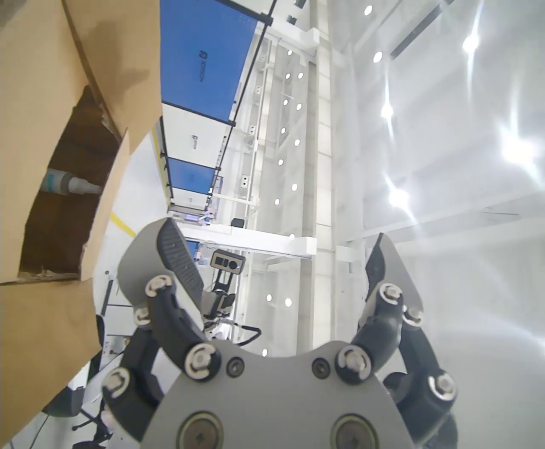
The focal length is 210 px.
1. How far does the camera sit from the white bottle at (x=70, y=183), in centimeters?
30.8 centimeters
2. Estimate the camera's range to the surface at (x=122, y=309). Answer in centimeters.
259.4 centimeters
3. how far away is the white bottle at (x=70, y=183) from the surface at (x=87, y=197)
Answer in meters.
0.038 meters
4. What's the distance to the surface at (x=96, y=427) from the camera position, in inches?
65.4 inches
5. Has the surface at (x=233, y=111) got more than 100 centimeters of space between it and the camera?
yes
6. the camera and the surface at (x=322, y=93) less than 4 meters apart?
no
